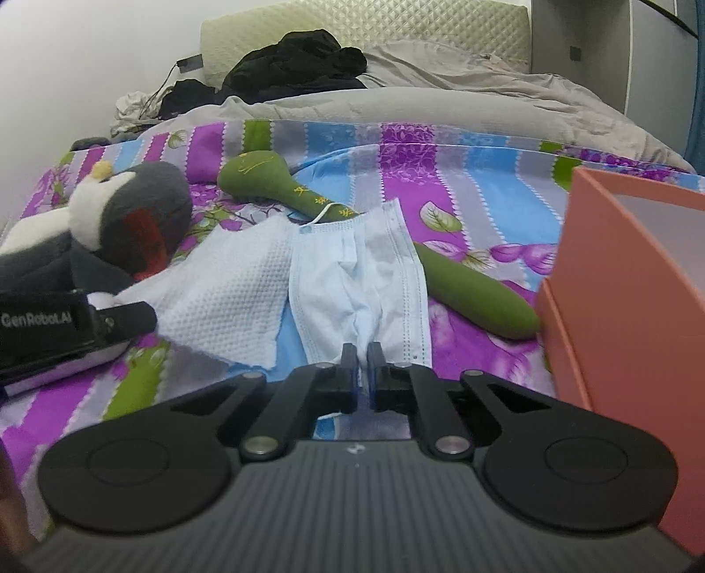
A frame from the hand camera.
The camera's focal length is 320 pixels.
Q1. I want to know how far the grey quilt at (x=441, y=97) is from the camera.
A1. Roughly 18.8 inches from the viewpoint.

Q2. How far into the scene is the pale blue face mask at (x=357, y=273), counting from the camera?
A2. Close to 7.0 inches.

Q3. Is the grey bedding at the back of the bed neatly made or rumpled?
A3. It is rumpled.

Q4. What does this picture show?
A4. A black gripper reaches over a bed with a colourful striped and floral cover, where a pale blue face mask, a white textured cloth, a long green plush-like item and a grey and white soft toy lie near a salmon-coloured box.

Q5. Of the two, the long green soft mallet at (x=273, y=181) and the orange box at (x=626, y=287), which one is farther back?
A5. The long green soft mallet.

